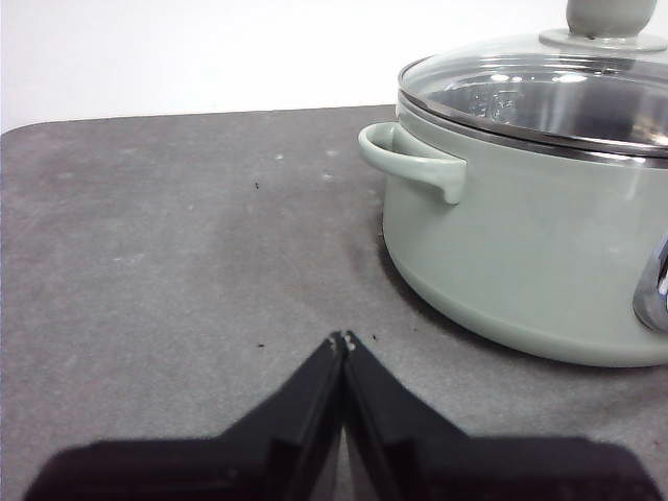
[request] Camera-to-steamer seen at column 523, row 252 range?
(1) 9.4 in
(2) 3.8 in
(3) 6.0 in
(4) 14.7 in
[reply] (1) 9.4 in
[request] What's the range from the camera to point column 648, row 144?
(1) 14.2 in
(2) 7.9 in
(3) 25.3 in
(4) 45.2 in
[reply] (2) 7.9 in
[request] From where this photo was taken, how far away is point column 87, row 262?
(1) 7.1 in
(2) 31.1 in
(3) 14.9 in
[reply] (3) 14.9 in
